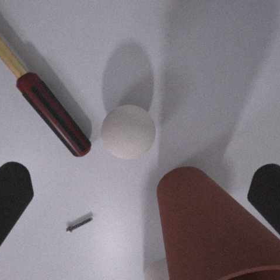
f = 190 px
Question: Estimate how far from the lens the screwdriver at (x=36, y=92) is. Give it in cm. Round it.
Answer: roughly 13 centimetres

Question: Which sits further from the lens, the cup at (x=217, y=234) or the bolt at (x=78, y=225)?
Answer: the bolt

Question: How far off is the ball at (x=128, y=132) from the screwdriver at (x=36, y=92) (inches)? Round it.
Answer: roughly 3 inches

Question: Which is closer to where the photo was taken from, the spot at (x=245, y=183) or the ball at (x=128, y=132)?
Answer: the ball at (x=128, y=132)

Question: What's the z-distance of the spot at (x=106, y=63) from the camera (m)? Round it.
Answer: roughly 0.15 metres

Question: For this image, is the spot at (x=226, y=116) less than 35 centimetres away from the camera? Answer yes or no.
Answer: yes

